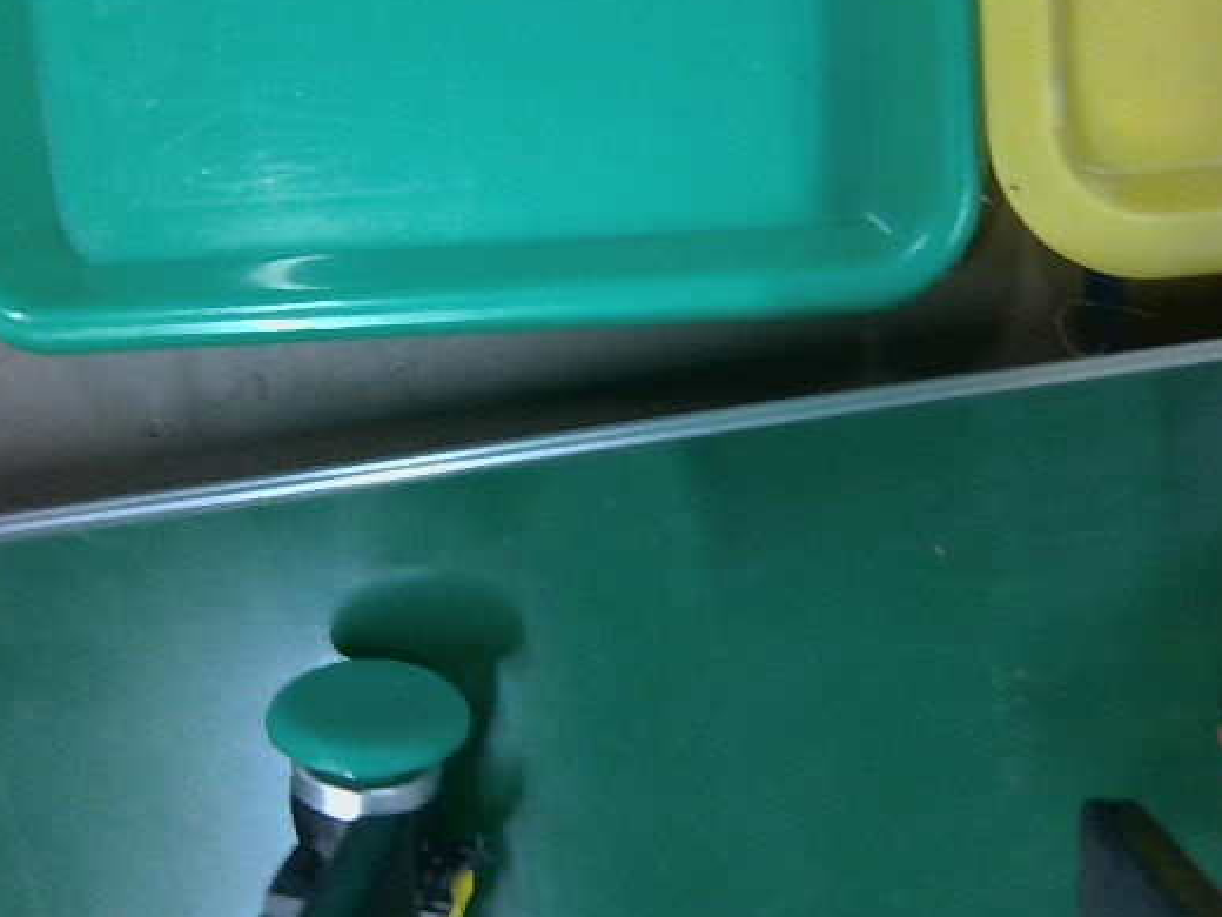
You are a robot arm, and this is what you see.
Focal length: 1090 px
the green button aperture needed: 2 centimetres
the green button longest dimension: 4 centimetres
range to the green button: 21 centimetres
